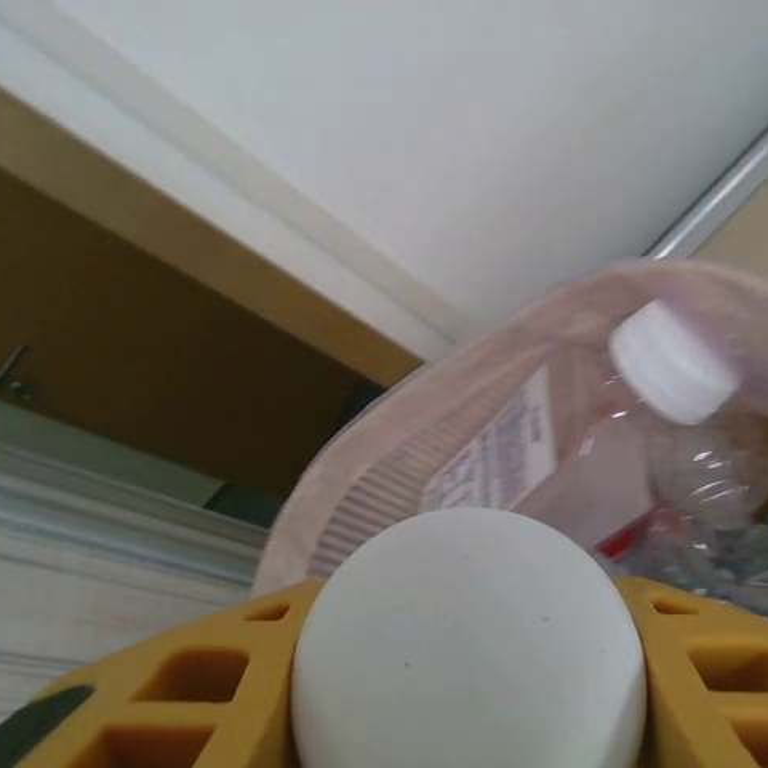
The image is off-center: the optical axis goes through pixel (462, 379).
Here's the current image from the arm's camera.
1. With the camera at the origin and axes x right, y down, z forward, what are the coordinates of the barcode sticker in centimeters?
(1.8, 2.8, 23.2)
